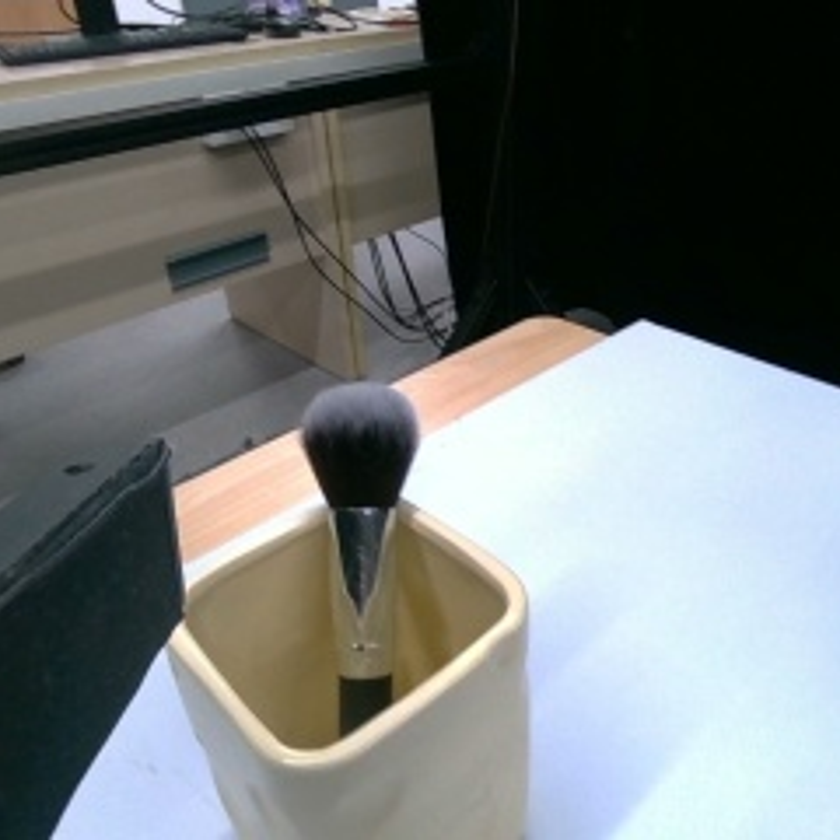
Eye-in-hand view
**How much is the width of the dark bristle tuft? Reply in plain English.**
The span of the dark bristle tuft from edge to edge is 3.4cm.

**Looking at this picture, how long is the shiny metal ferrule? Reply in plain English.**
Measured end to end, the shiny metal ferrule is approximately 5.2cm.

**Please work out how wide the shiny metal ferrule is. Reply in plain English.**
A grasp on the shiny metal ferrule requires a jaw opening of about 1.7cm.

